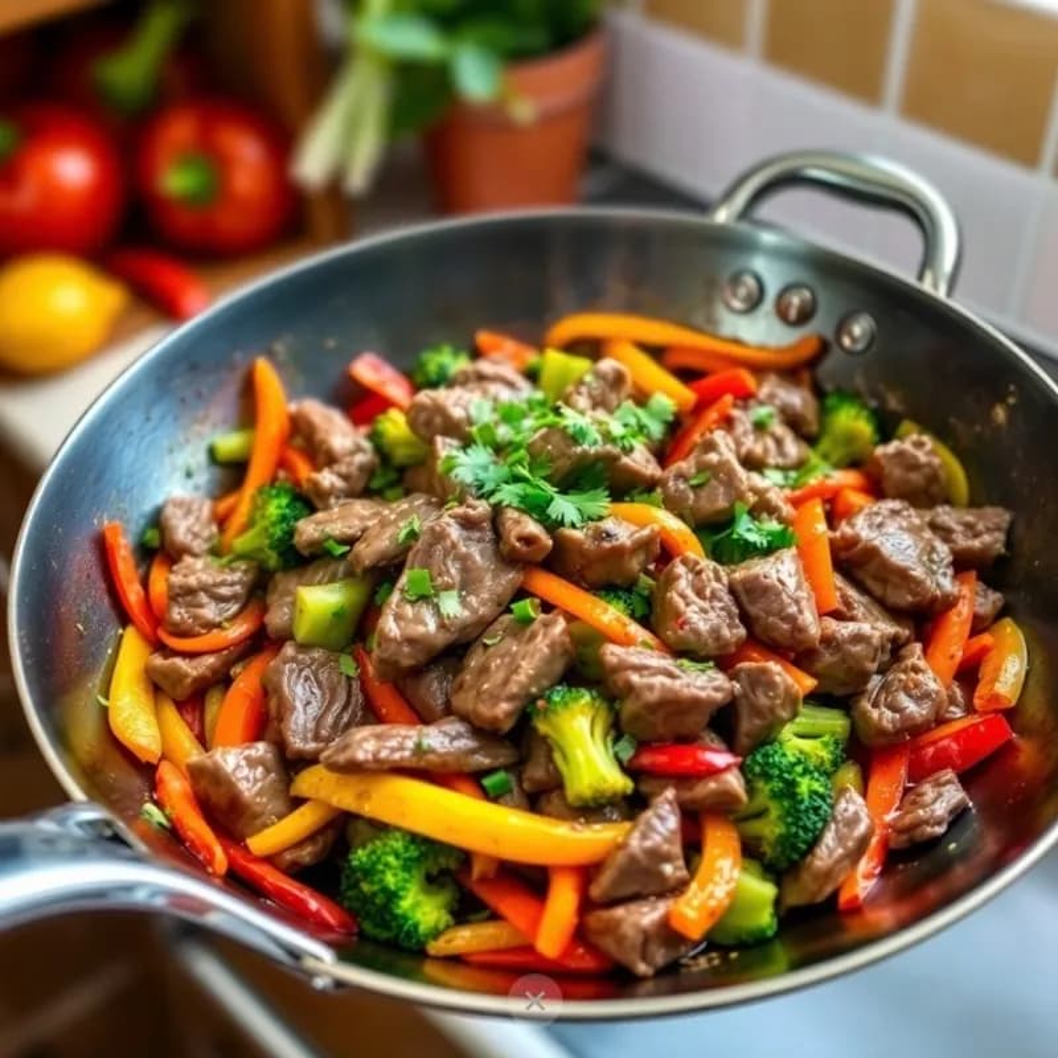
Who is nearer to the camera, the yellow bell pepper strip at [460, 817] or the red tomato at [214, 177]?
the yellow bell pepper strip
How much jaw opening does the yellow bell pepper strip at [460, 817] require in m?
about 0.015 meters
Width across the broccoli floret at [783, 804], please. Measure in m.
about 0.027 meters
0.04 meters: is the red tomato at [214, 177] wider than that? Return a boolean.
true
